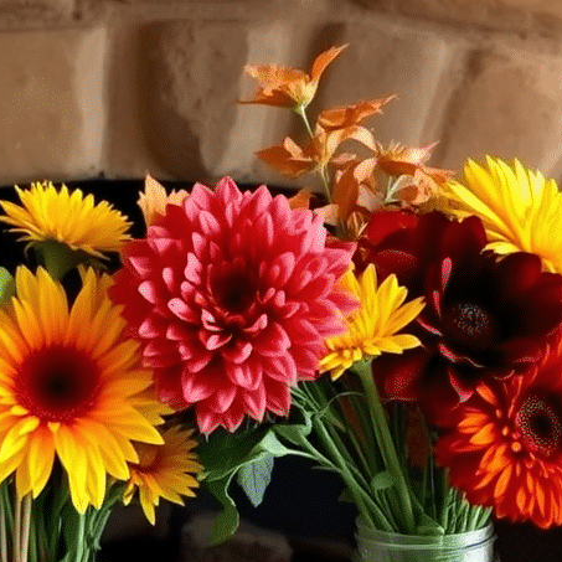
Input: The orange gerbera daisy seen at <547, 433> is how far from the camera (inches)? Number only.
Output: 39.2
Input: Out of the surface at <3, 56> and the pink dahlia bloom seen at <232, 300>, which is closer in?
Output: pink dahlia bloom seen at <232, 300>
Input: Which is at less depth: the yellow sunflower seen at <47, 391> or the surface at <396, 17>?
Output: yellow sunflower seen at <47, 391>
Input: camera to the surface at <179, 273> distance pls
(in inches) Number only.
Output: 37.7
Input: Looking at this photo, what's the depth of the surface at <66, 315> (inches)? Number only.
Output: 40.2
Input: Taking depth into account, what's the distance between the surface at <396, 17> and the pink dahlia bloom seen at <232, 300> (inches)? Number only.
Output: 16.8
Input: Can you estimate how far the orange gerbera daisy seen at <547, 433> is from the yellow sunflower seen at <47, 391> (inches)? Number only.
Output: 8.6
